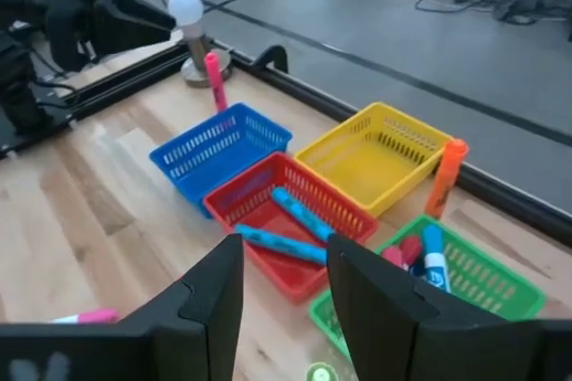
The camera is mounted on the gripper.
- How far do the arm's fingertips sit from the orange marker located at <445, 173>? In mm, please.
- 279 mm.
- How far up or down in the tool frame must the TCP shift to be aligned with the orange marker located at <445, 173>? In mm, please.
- 51 mm down.
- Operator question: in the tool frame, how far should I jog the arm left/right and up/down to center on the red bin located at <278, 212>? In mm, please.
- 23 mm right / 130 mm down.
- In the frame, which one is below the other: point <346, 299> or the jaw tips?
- Point <346, 299>.
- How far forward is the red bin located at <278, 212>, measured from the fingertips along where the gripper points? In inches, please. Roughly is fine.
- Approximately 12 in.
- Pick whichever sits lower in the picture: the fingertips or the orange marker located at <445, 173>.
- The fingertips.
